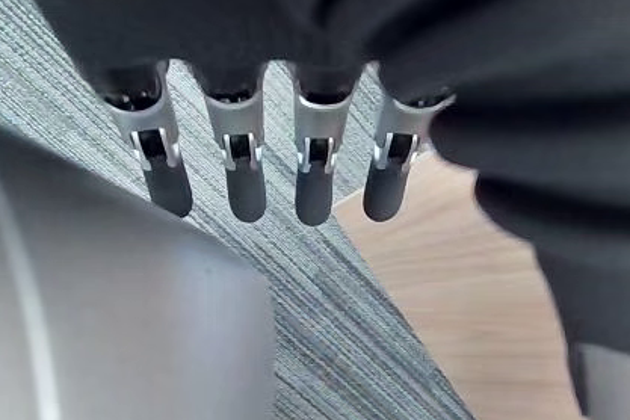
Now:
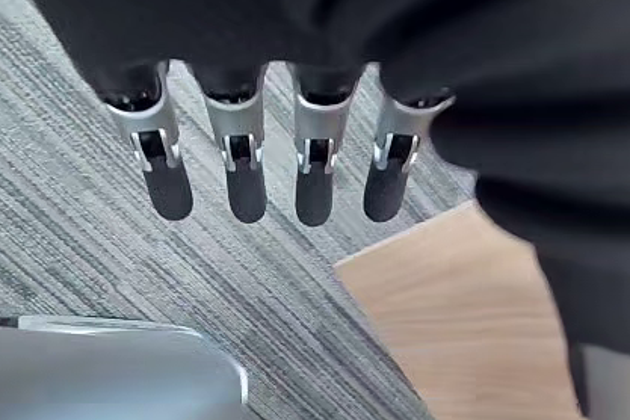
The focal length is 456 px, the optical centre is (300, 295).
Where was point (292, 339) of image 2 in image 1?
[290, 284]
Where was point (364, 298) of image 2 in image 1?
[362, 240]
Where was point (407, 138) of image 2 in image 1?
on the gripper
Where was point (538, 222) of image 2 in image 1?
on the gripper
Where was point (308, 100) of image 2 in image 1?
on the gripper
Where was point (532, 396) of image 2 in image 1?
[532, 331]
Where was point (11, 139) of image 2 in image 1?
out of view
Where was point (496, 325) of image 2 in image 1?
[497, 259]
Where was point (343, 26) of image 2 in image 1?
on the gripper
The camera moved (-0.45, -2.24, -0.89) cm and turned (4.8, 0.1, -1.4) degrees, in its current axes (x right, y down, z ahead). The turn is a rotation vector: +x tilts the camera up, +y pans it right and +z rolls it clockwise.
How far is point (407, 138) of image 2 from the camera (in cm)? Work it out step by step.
In image 1: it moves with the camera, so can't triangulate
Depth by eye ≈ 12.3 cm
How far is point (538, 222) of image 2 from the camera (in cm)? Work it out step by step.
In image 1: it moves with the camera, so can't triangulate
Depth by eye ≈ 5.4 cm
